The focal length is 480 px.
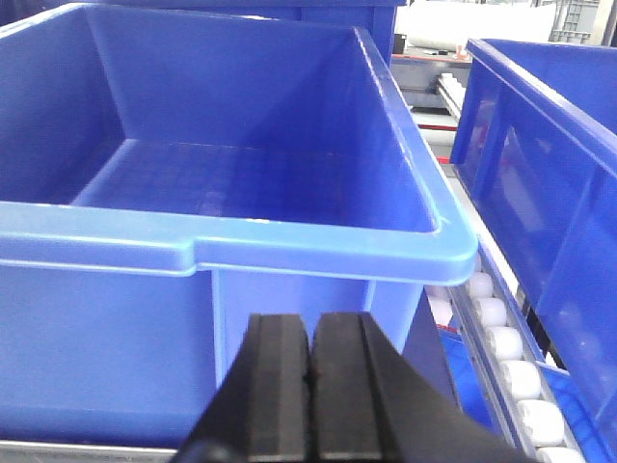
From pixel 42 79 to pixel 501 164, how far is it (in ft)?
1.592

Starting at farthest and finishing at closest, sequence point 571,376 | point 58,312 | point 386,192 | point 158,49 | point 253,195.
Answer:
point 158,49
point 253,195
point 571,376
point 386,192
point 58,312

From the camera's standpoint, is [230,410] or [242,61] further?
[242,61]

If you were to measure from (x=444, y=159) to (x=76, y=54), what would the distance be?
50.1 cm

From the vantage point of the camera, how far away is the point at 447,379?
38.8 cm

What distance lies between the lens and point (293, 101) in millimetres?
628

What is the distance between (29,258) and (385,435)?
16.6 cm

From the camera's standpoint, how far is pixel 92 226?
18.9 centimetres

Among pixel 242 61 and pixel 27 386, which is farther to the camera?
pixel 242 61

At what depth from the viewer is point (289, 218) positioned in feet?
1.686

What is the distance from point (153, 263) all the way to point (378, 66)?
1.039 feet

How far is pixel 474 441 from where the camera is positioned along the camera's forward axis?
0.068 m

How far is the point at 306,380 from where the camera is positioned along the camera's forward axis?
0.286ft

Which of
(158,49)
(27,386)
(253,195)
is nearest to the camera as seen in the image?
(27,386)

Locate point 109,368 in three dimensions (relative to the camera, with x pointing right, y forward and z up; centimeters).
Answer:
(-10.1, 24.4, -7.7)

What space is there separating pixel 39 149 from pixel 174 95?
194 mm

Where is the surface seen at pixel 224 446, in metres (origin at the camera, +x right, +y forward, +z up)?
(-0.012, 0.070, -0.034)

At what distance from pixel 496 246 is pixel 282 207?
0.836ft

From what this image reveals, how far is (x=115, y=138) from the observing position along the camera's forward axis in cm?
63.4

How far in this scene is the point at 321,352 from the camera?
0.096 meters

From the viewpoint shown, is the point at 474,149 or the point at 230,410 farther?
the point at 474,149

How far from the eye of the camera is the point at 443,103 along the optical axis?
112.9 centimetres

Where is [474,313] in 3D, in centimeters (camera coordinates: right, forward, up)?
(15.3, 44.3, -8.9)
